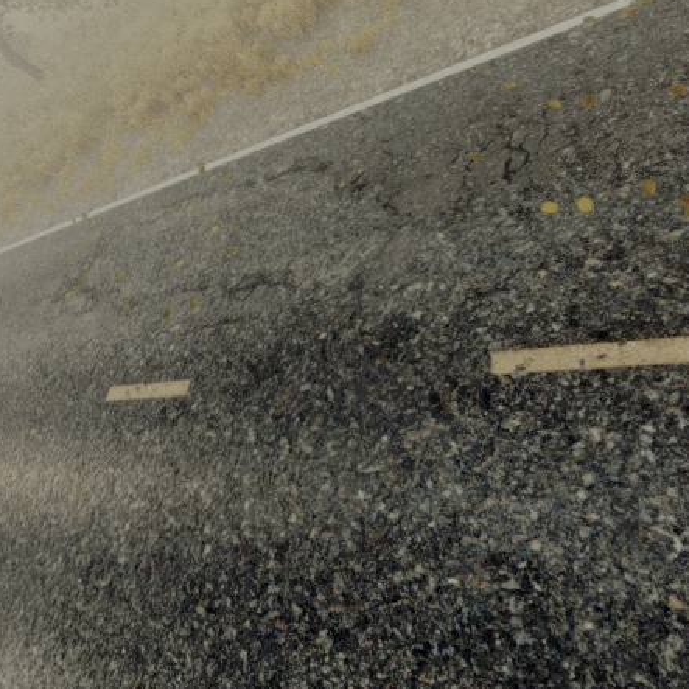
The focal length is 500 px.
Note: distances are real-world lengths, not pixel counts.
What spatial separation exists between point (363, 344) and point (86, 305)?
5370mm

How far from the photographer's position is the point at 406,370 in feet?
13.6

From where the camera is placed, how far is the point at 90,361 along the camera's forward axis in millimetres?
7186

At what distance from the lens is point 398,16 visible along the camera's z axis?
656 centimetres

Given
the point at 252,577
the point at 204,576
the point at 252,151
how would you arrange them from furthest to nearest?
the point at 252,151, the point at 204,576, the point at 252,577

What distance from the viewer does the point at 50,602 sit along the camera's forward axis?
19.1 feet

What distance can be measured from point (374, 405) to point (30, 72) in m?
17.7

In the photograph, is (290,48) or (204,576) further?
(290,48)

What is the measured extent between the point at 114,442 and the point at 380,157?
4.47m

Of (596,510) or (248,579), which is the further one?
(248,579)

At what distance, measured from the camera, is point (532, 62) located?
4.64 meters

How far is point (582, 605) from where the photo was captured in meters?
2.94

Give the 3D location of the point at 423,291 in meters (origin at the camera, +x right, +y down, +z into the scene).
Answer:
(0.71, -0.48, 4.33)

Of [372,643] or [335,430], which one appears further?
[335,430]

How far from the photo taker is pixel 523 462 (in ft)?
11.0

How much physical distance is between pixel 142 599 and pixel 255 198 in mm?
4542

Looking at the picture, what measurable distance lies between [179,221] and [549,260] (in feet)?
18.4

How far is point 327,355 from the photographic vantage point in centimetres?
472

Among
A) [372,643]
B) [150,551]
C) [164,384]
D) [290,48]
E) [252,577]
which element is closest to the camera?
[372,643]

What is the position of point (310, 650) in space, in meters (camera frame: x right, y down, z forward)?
(-0.22, 2.16, 3.88)

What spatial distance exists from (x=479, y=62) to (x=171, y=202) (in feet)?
16.7

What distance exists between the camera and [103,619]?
17.3 ft

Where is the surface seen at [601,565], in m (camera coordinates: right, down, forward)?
(1.50, 1.27, 2.93)
